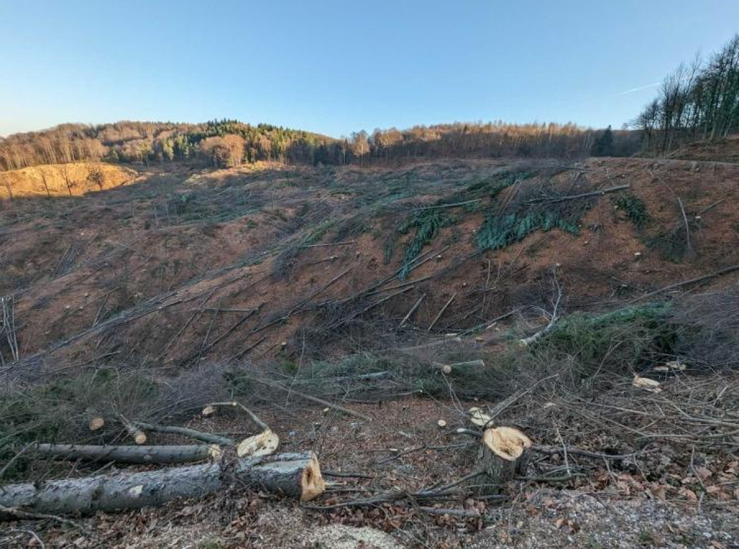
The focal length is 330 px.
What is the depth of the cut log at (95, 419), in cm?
397.1
